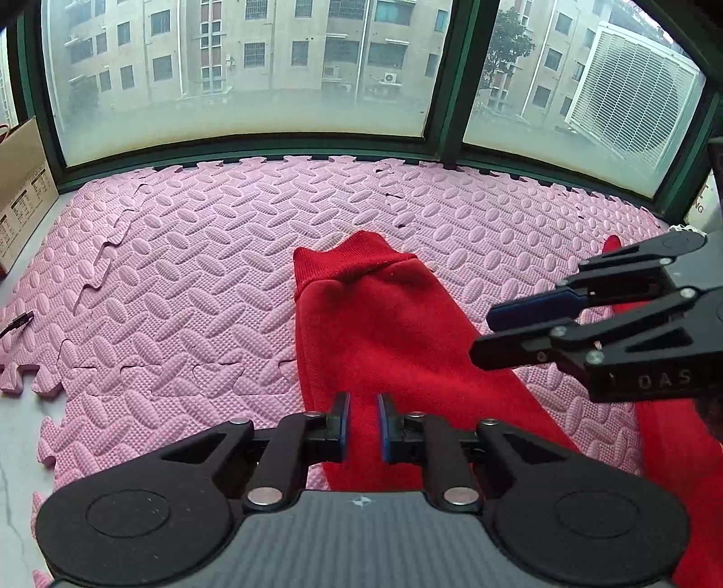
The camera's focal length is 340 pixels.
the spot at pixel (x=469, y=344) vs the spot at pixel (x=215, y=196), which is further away The spot at pixel (x=215, y=196)
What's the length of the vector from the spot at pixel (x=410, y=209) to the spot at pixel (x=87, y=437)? 33.7 centimeters
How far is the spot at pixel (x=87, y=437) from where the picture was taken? 14.7 centimeters
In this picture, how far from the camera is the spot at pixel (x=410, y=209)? 32.5 centimeters
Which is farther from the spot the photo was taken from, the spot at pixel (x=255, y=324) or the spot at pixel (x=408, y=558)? The spot at pixel (x=255, y=324)
